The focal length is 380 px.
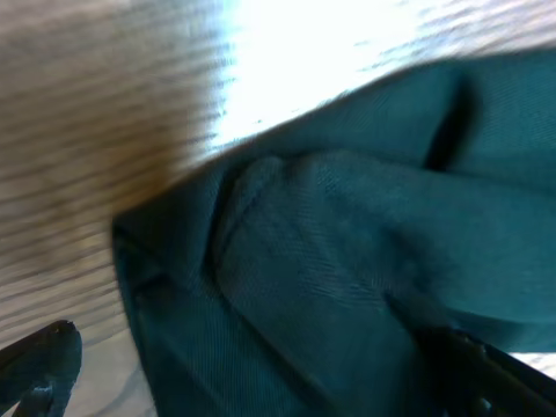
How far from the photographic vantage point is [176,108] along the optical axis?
103 millimetres

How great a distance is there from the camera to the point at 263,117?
10.9cm

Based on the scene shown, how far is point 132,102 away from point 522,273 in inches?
5.05

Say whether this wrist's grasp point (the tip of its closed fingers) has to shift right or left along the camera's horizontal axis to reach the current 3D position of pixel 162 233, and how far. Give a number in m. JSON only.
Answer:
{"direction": "left", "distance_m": 0.029}

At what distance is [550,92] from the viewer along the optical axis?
0.397 feet

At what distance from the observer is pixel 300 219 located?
10.7 centimetres

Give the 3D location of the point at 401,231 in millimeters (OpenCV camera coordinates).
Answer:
(37, 7, 115)

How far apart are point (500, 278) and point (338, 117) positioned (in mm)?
72

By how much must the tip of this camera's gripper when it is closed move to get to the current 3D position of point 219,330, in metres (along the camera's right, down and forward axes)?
(-0.013, 0.002, 0.016)

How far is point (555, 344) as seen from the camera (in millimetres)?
153

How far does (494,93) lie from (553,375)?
0.129 meters

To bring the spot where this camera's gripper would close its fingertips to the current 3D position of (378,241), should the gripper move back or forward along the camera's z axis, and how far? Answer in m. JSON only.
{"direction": "forward", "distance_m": 0.018}

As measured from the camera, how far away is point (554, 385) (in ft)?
0.218

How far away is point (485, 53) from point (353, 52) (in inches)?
1.70

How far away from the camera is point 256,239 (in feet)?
0.351

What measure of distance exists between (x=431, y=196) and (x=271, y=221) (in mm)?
50

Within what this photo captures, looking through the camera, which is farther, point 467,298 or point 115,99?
point 467,298

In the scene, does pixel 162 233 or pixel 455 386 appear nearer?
pixel 455 386

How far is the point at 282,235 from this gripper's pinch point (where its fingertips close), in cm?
2.9

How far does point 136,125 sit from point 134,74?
13 millimetres

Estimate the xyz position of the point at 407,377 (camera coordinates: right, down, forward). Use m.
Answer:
(0.034, 0.044, 0.099)

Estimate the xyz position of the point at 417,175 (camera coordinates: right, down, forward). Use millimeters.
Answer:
(43, -10, 118)

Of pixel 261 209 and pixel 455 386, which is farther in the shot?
pixel 261 209

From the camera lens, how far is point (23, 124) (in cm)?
9.6

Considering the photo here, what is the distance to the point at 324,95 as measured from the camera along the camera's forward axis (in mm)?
111
